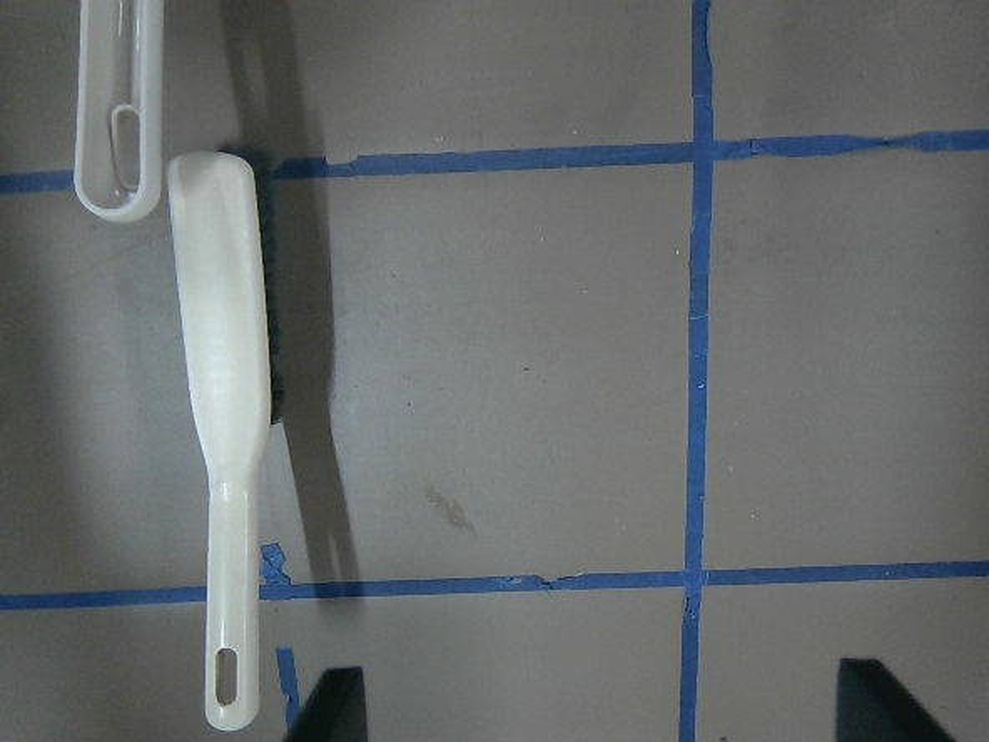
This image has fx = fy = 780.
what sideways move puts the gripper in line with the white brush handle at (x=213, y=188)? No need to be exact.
16 centimeters left
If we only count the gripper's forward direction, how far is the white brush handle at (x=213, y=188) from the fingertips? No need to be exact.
20 centimeters
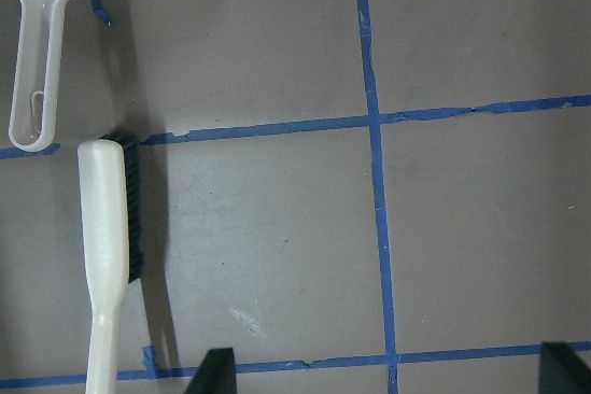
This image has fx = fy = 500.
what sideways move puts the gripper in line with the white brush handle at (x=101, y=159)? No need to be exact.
22 centimeters left
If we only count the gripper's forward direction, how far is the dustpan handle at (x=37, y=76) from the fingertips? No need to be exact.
25 centimeters
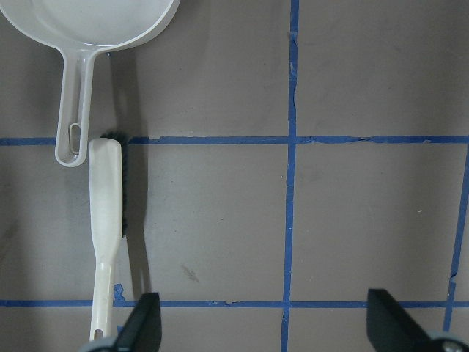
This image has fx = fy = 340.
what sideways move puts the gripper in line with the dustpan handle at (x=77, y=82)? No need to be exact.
19 centimeters left
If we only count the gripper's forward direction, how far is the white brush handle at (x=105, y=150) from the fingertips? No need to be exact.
25 centimeters
